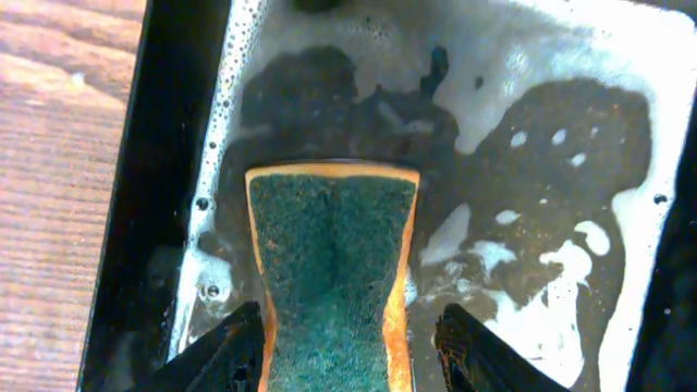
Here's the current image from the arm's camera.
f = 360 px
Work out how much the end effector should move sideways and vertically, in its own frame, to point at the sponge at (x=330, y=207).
left by 0.5 centimeters; up by 2.5 centimeters
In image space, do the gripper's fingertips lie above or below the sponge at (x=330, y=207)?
below
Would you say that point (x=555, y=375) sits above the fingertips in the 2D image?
no
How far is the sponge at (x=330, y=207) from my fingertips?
3.2 centimeters
